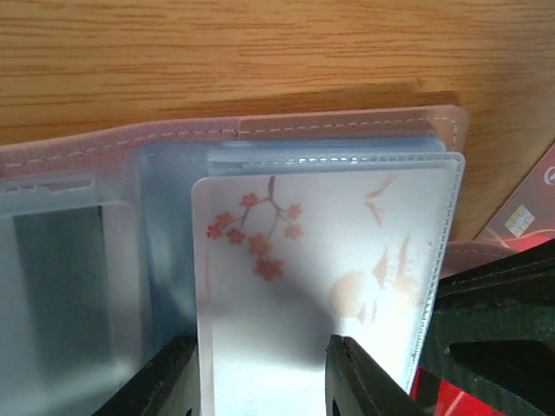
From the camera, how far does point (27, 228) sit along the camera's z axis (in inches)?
2.87

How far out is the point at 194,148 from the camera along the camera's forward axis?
0.253 feet

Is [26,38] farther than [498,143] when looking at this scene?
No

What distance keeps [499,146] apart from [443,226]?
0.038 metres

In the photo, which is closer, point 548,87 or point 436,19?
point 436,19

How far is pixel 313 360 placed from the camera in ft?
0.330

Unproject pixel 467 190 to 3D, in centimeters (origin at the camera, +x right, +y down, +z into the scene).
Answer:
(5.4, -0.5, 11.7)

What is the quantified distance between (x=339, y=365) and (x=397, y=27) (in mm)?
72

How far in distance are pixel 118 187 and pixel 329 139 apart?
0.148 ft

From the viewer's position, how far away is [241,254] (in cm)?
8.3

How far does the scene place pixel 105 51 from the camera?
0.225 feet

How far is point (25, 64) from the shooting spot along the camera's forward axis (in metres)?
0.065

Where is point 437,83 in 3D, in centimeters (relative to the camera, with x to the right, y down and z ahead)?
(3.8, -2.9, 9.8)

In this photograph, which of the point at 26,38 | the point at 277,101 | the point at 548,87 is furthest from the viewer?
the point at 548,87

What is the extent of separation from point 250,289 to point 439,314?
4.9 cm

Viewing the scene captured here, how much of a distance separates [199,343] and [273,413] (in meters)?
0.033

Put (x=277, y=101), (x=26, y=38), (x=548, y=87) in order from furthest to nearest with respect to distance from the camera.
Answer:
(x=548, y=87) > (x=277, y=101) > (x=26, y=38)

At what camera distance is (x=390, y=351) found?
4.22 inches

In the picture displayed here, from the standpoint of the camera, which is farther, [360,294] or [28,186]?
[360,294]

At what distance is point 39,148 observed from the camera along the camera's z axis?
70 mm

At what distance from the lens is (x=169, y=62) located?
0.240 feet

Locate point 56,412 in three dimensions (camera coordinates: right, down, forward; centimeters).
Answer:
(-5.1, 4.7, 9.1)

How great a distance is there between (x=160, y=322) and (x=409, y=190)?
0.061 m
